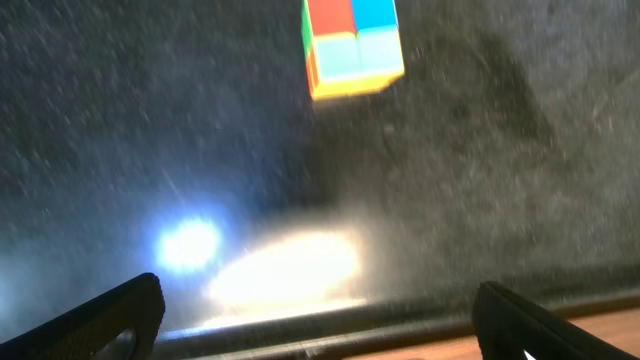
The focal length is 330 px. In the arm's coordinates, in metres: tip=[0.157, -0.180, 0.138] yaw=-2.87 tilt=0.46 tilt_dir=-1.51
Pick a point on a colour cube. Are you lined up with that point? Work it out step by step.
Colour cube: at (350, 26)
Spot straight below the gripper: (300, 217)
Error right in the image ≈ 0.022 m
Error up in the image ≈ 0.114 m
Image right, in the arm's axes = (cos(yaw), sin(yaw)) = (cos(-2.87), sin(-2.87)) = (-0.963, -0.268)
Image up, in the arm's axes = (-sin(yaw), cos(yaw)) = (0.268, -0.963)
Move = error right × image right + error up × image up = 0.022 × (-0.963, -0.268) + 0.114 × (0.268, -0.963) = (0.009, -0.116) m
New position = tip + move = (0.157, -0.180) + (0.009, -0.116) = (0.166, -0.296) m
Distance to move = √(0.009² + (-0.116)²) = 0.116 m
Lined up (within 0.02 m)? 0.116 ≥ 0.02, so no
